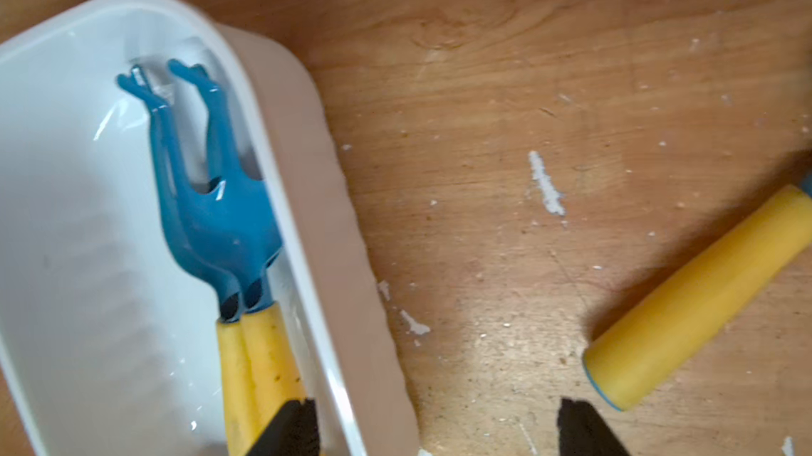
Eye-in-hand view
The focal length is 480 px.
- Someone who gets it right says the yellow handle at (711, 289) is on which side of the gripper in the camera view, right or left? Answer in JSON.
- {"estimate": "right"}
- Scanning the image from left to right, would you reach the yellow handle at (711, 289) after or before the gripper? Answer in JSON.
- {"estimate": "after"}
